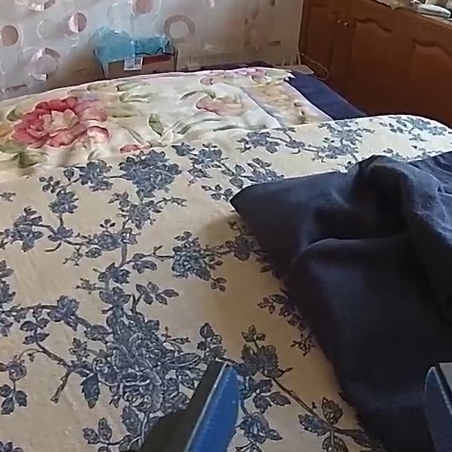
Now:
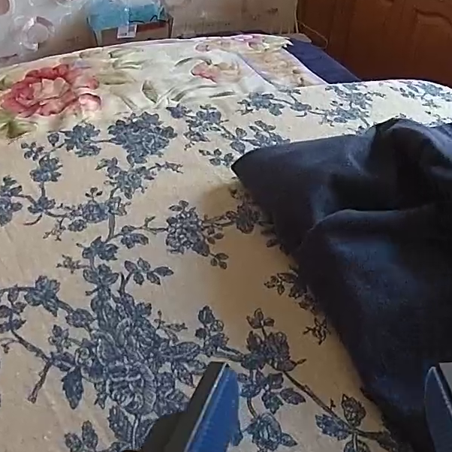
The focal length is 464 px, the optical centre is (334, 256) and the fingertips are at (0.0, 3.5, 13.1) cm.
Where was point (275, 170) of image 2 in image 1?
[268, 205]
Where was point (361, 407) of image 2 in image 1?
[339, 408]
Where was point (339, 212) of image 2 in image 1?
[321, 241]
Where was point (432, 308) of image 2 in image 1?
[404, 324]
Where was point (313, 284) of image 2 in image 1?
[300, 304]
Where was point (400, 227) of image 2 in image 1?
[376, 253]
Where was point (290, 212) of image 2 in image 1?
[282, 241]
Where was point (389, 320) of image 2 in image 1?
[365, 334]
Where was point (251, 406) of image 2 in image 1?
[243, 406]
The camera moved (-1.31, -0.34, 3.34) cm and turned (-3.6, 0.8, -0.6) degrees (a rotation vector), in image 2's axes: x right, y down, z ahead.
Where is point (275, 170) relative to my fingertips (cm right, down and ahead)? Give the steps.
In image 1: (268, 205)
Lens distortion: small
Corrected for the turn = (268, 205) rotated by (3.6, -0.8, 0.6) degrees = (261, 174)
Shift in x = 261 - 275 = -14 px
Pixels from centre = 261 - 334 = -73 px
Depth = (focal length * move right - pixels from centre * move ahead) / shift = (464 * (-1.31) - (-73) * 3.34) / (-14) = (-607.84 - (-243.82)) / (-14) = -364.02 / (-14) = 26.0 cm
Right of the camera = (x - centre x) * depth / focal length = (275 - 334) * 26.0 / 464 = -3.3 cm
Down from the camera = (y - centre y) * depth / focal length = (170 - 256) * 26.0 / 464 = -4.8 cm
From the fingertips = (right, down, depth) - fingertips = (-3.3, -4.8, 26.0) - (0.0, 3.5, 13.1) = (-3.3, -8.3, 12.9) cm
Between the fingers? no
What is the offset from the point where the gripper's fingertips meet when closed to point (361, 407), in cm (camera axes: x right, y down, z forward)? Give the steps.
In image 1: (339, 408)
Lens distortion: small
Corrected for the turn = (339, 408) rotated by (3.6, -0.8, 0.6) degrees = (331, 376)
Shift in y = 376 - 407 = -31 px
Pixels from centre = 376 - 256 = 120 px
Depth = (focal length * move down - pixels from centre * move ahead) / shift = (464 * (-0.34) - 120 * 3.34) / (-31) = (-157.76 - 400.8) / (-31) = -558.56 / (-31) = 18.0 cm
Right of the camera: about 1.1 cm
Down from the camera: about 6.1 cm
From the fingertips = (right, down, depth) - fingertips = (1.1, 6.1, 18.0) - (0.0, 3.5, 13.1) = (1.1, 2.6, 4.9) cm
Between the fingers? no
